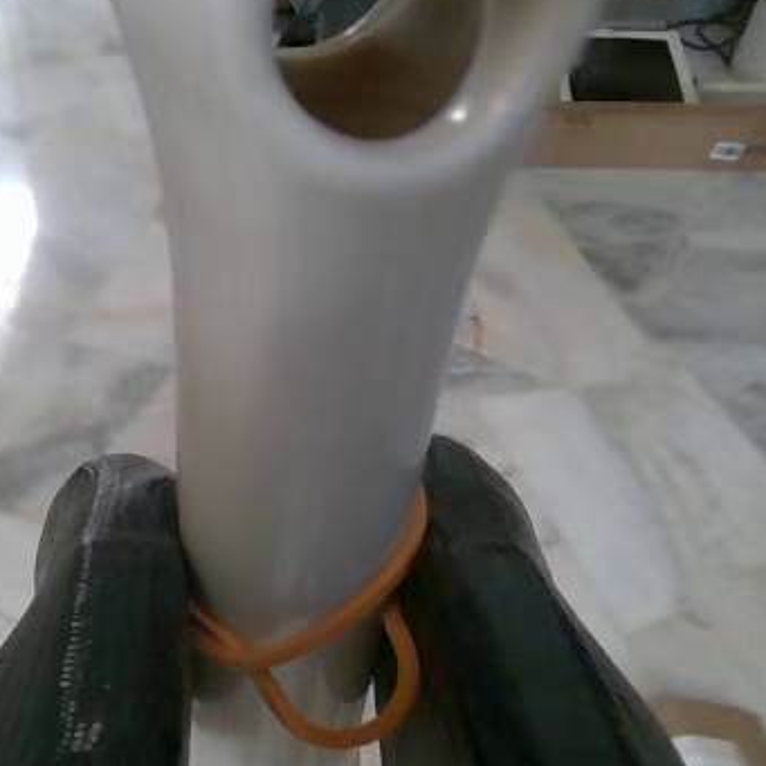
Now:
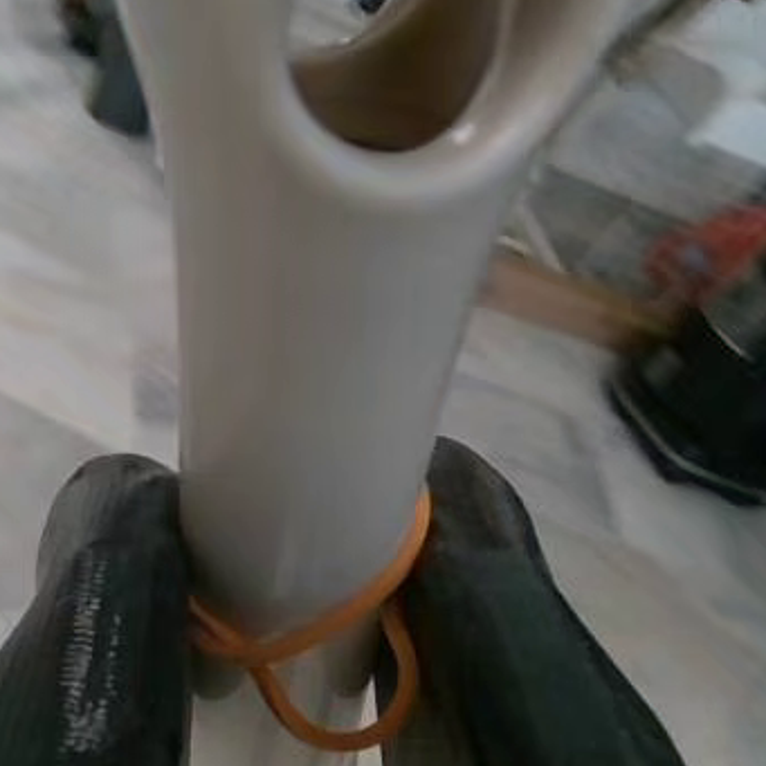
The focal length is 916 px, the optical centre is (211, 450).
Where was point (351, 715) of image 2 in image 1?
on the gripper
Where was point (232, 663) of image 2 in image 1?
on the gripper
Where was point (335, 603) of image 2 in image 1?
on the gripper
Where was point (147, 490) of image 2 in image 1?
on the gripper
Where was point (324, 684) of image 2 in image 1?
on the gripper
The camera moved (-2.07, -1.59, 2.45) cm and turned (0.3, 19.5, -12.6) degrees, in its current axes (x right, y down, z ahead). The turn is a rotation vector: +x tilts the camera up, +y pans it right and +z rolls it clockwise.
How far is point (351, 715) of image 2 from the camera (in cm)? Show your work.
Same point in image 1: it moves with the camera, so can't triangulate
Depth ≈ 8.7 cm
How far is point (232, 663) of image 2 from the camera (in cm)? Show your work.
Same point in image 1: it moves with the camera, so can't triangulate
Depth ≈ 8.0 cm
